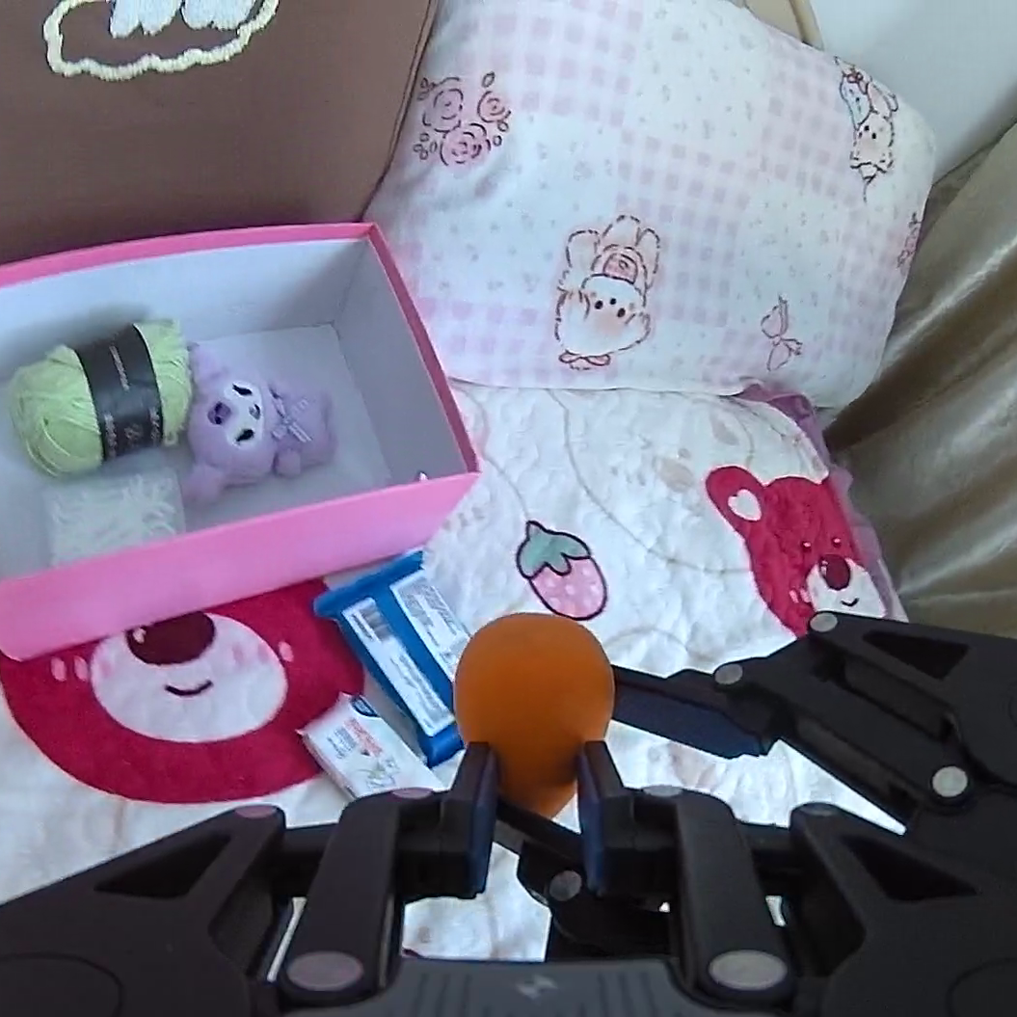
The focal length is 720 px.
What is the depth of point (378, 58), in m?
0.380
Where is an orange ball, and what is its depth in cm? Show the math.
Location: (533, 676)
Endpoints: (458, 666), (598, 740)
Apparent span = √((598 - 458)² + (740 - 666)²) = 158 px
Actual span ≈ 3.6 cm
Distance from the camera = focal length · actual span / apparent span = 720 · 3.6 / 158 = 16.4 cm
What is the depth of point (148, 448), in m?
0.403
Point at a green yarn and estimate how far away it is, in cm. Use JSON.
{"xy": [51, 398], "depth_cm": 32.6}
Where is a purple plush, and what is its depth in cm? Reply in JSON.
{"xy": [249, 428], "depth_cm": 41.3}
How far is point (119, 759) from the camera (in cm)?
34.0
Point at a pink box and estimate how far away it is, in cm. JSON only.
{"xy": [313, 302], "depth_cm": 47.7}
